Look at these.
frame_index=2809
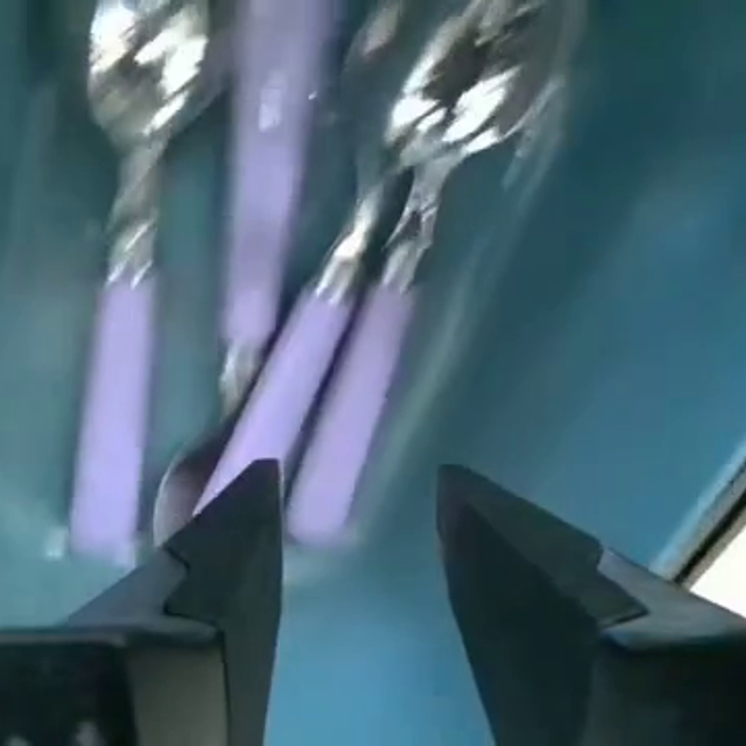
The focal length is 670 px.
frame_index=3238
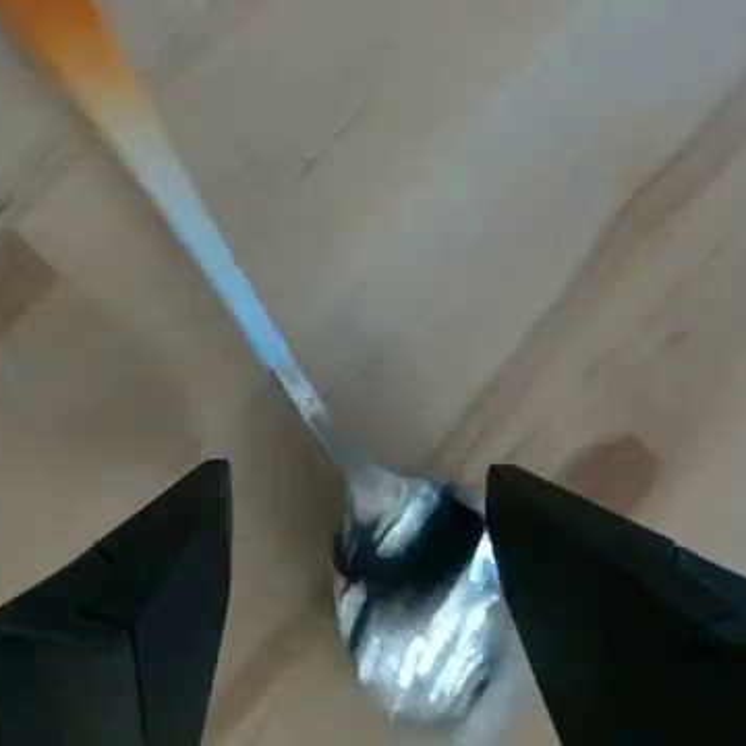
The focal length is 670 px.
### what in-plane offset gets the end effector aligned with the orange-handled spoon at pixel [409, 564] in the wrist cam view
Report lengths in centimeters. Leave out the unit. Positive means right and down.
[+0.6, +1.6]

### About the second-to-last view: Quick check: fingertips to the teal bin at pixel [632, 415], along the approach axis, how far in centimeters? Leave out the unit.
2.9

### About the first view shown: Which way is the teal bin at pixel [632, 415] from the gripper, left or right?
right

